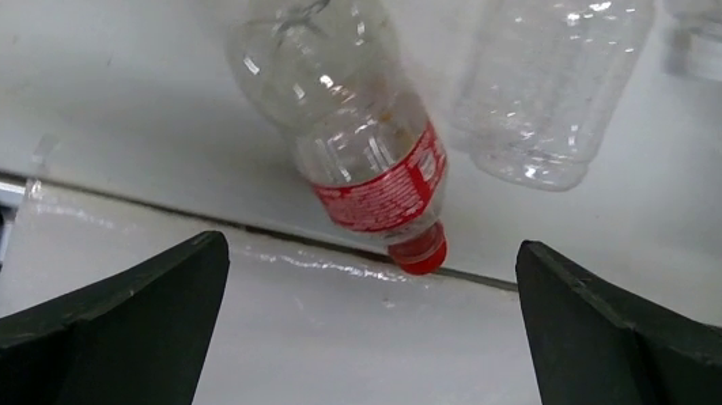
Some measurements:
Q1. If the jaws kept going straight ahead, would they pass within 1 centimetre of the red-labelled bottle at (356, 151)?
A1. Nope.

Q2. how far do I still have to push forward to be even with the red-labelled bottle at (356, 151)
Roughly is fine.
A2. 7 centimetres forward.

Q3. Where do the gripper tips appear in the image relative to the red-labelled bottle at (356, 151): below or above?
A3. Below.

